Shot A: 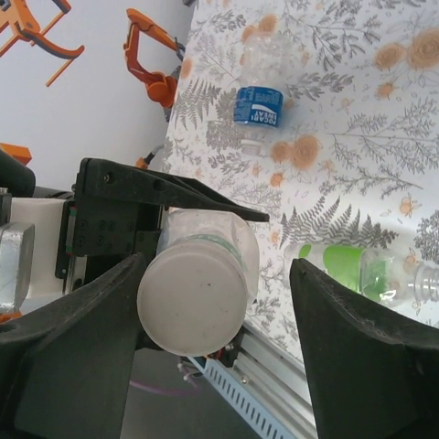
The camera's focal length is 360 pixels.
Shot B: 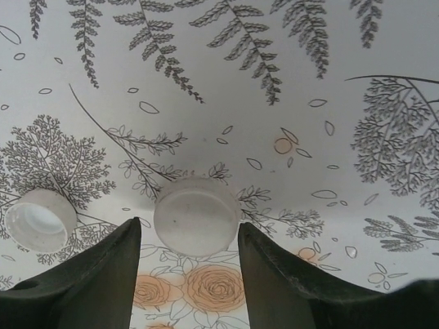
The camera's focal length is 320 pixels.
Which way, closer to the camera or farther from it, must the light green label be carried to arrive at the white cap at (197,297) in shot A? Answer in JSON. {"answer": "closer"}
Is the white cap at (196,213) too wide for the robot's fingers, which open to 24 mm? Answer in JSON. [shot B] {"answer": true}
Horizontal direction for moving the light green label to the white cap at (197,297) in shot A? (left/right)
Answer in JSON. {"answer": "left"}
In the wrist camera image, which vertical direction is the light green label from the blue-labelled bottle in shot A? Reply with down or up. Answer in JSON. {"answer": "down"}
